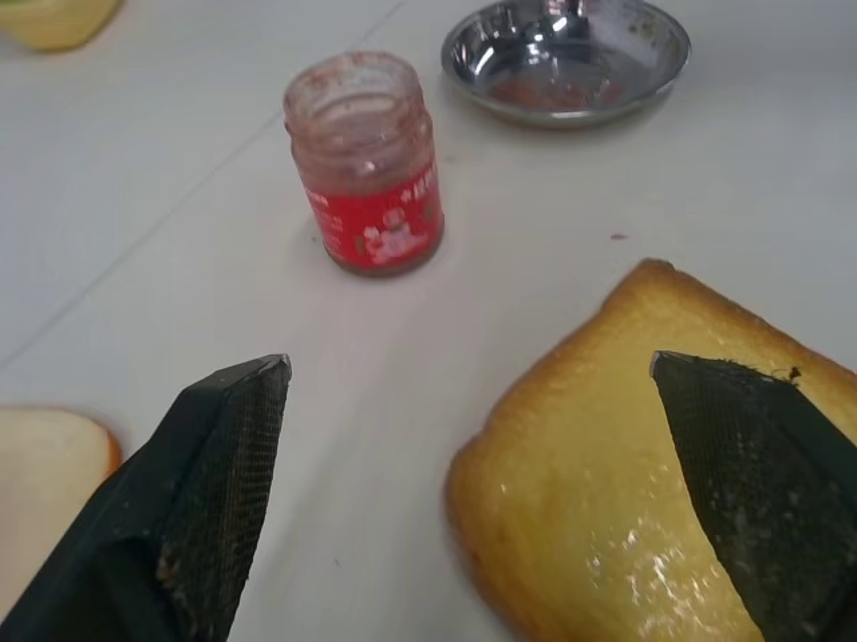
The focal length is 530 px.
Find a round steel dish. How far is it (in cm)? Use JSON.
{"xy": [545, 63], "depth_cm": 32.7}
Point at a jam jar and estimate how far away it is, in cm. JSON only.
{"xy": [394, 228], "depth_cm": 21.7}
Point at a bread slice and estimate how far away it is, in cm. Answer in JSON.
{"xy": [581, 538], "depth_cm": 14.7}
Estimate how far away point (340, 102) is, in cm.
19.6
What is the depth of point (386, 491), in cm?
18.3
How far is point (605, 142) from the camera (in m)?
0.285
